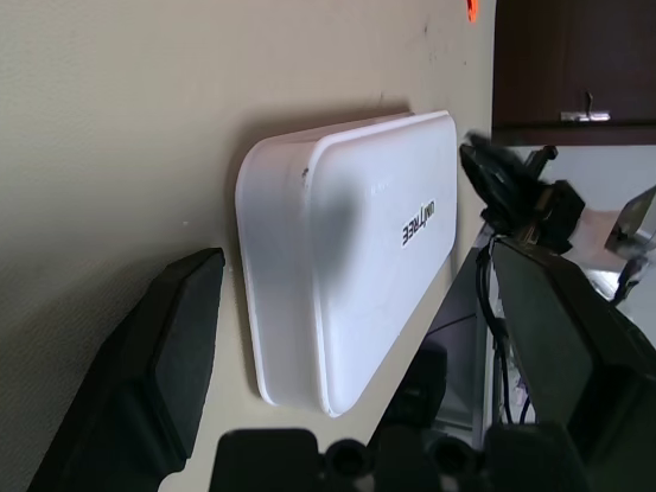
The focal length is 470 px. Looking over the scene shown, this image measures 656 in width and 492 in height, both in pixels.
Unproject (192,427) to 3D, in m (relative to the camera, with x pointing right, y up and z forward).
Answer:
(-0.027, -0.036, 0.092)

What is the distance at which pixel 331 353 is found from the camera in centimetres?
13.9

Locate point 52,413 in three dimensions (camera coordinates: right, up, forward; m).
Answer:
(-0.051, -0.031, 0.086)

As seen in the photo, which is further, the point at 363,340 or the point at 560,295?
the point at 363,340

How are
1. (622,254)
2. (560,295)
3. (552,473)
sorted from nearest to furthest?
1. (552,473)
2. (560,295)
3. (622,254)

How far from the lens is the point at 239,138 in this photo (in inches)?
5.23

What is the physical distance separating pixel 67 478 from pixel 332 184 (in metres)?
0.09

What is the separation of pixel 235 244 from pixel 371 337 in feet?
0.20

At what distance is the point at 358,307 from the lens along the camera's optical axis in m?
0.15

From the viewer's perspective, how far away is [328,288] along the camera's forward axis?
0.436ft

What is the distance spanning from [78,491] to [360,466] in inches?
1.50

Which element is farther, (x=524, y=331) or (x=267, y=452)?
(x=524, y=331)

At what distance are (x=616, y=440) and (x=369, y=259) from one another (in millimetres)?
90

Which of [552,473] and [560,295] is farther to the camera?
[560,295]

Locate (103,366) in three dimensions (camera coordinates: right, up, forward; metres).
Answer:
(-0.038, -0.020, 0.079)

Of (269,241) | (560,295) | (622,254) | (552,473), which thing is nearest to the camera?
(552,473)

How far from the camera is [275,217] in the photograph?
0.13 meters

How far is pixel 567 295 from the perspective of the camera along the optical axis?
8.8 cm

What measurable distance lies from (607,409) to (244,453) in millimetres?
57

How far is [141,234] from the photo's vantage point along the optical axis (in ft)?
0.34

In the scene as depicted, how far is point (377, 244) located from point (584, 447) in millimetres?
91

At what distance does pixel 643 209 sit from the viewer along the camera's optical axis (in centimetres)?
30.0

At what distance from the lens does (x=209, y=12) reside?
0.378 feet
